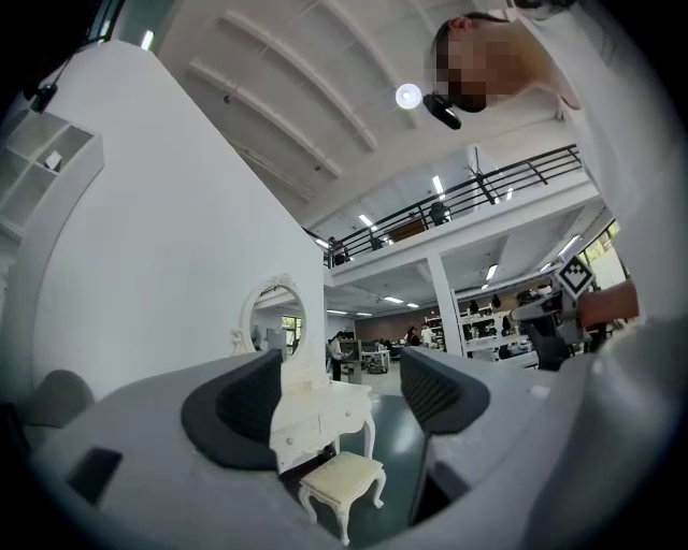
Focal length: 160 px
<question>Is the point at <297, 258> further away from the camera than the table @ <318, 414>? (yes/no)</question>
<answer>yes</answer>
